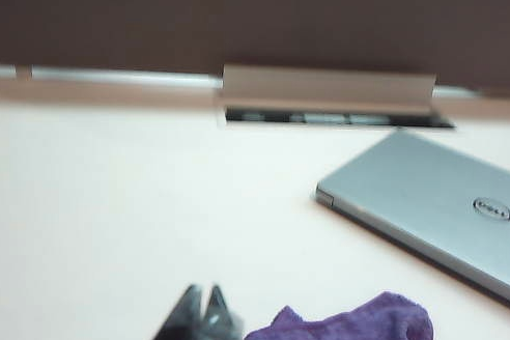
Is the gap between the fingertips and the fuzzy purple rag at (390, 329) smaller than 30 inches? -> Yes
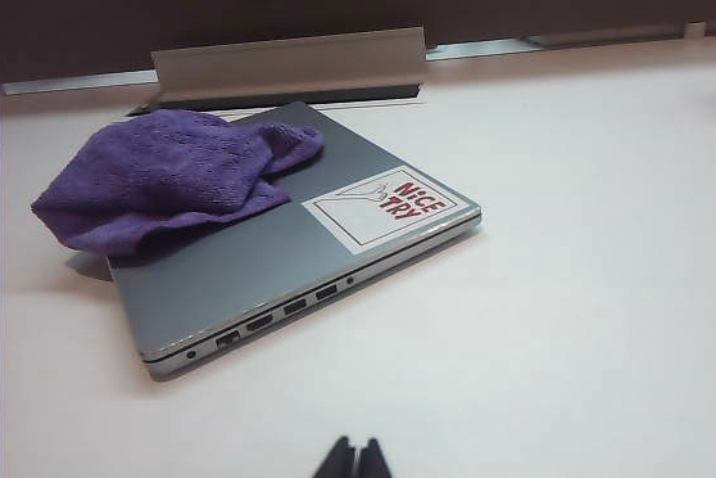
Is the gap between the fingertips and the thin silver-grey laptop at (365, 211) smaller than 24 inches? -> Yes
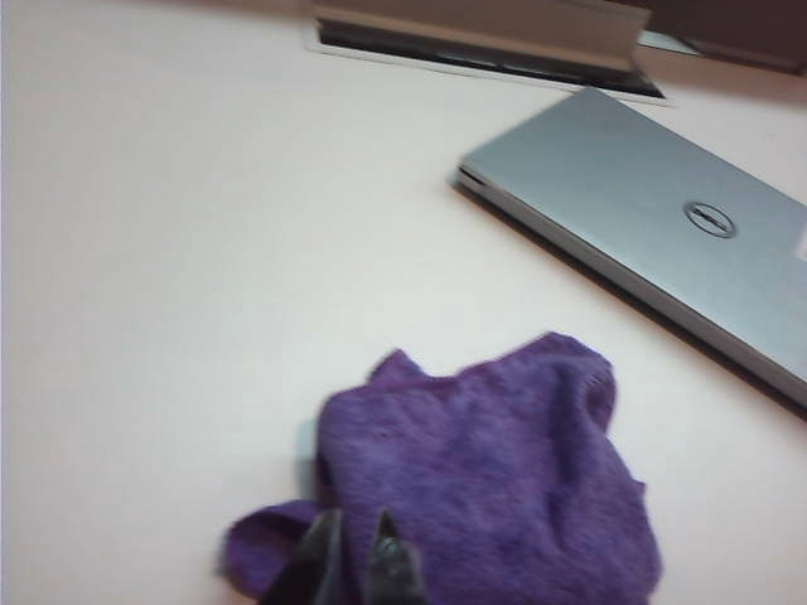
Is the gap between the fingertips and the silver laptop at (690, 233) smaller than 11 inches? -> No
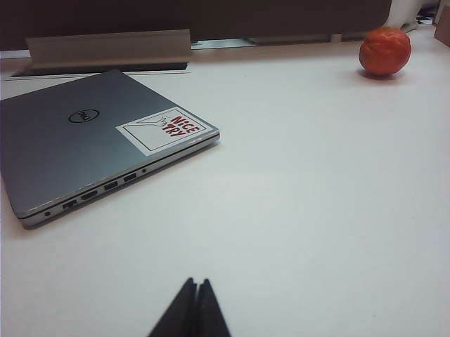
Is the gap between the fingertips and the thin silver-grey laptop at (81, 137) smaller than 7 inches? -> No
